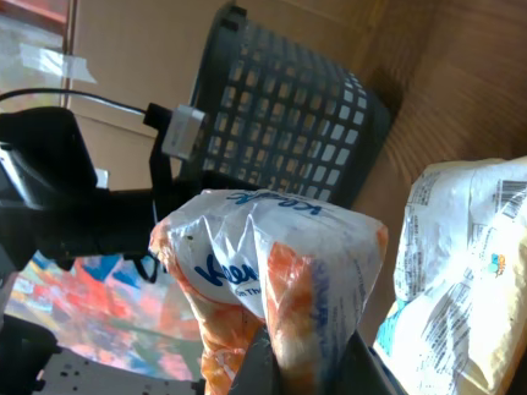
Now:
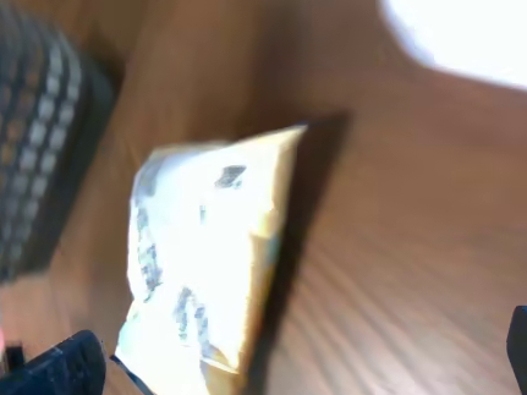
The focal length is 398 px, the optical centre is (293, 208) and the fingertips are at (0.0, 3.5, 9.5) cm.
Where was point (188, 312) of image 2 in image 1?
[448, 321]
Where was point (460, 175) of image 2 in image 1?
out of view
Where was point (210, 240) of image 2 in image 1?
[479, 254]
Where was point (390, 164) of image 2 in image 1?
out of view
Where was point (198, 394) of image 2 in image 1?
out of view
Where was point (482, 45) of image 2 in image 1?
out of view
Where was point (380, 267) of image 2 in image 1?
out of view
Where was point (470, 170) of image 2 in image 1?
out of view
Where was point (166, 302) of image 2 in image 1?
[426, 308]
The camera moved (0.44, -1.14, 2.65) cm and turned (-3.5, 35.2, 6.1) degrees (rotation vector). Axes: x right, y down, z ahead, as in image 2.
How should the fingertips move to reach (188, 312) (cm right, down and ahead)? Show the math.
Same point in image 1: (448, 321)
Lens distortion: small
Corrected for the turn = (448, 321) rotated by (3.5, -35.2, -6.1) degrees = (204, 287)
Shift in y = 287 − 312 = -25 px
Pixels from centre = 287 − 208 = 79 px
Depth = (focal length × move down − pixels from centre × move ahead) ÷ shift = (398 × (-1.14) − 79 × 2.65) ÷ (-25) = (-453.72 − 209.35) ÷ (-25) = -663.07 ÷ (-25) = 26.5 cm
Right of the camera = (x − centre x) × depth ÷ focal length = (188 − 293) × 26.5 ÷ 398 = -7.0 cm
Down from the camera = (y − centre y) × depth ÷ focal length = (312 − 208) × 26.5 ÷ 398 = 6.9 cm
From the fingertips = (right, down, depth) − fingertips = (-7.0, 6.9, 26.5) − (0.0, 3.5, 9.5) = (-7.0, 3.4, 17.0) cm
Between the fingers? no
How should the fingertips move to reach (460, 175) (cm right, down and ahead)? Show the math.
Same point in image 1: out of view, so can't triangulate
Depth by eye ≈ 20.1 cm
Right of the camera = (x − centre x) × depth ÷ focal length = (460 − 293) × 20.1 ÷ 398 = 8.4 cm
Down from the camera = (y − centre y) × depth ÷ focal length = (175 − 208) × 20.1 ÷ 398 = -1.7 cm
From the fingertips = (right, down, depth) − fingertips = (8.4, -1.7, 20.1) − (0.0, 3.5, 9.5) = (8.4, -5.2, 10.6) cm
Between the fingers? no
